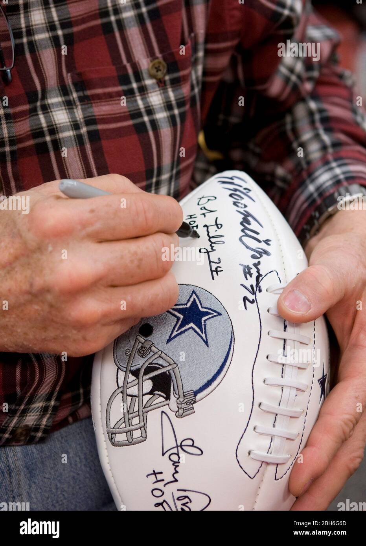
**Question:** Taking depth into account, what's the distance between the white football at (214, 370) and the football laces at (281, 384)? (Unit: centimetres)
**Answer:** ~5.2 cm

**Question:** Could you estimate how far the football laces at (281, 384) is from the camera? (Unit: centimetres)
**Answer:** ~54.7 cm

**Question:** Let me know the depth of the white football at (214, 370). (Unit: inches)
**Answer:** ~21.5 in

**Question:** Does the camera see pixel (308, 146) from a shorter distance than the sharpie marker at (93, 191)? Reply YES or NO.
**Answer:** NO

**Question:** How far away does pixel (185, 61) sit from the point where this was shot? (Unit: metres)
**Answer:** ~0.648 m

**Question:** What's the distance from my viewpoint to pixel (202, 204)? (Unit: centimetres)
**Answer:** ~62.5 cm

